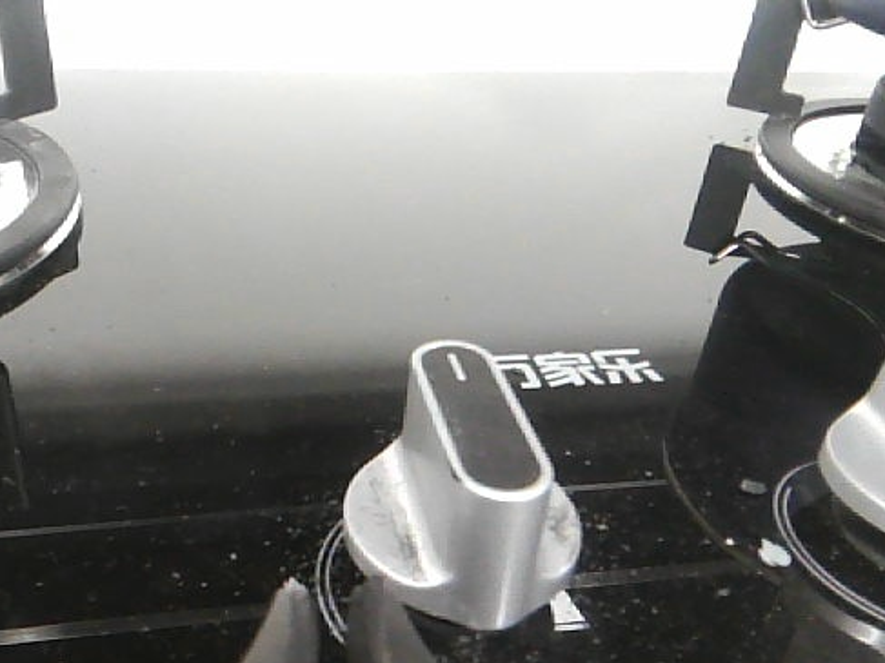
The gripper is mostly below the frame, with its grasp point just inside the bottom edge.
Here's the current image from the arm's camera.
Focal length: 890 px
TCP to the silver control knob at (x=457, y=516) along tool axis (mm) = 25
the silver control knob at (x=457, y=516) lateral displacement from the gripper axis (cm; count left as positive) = -2
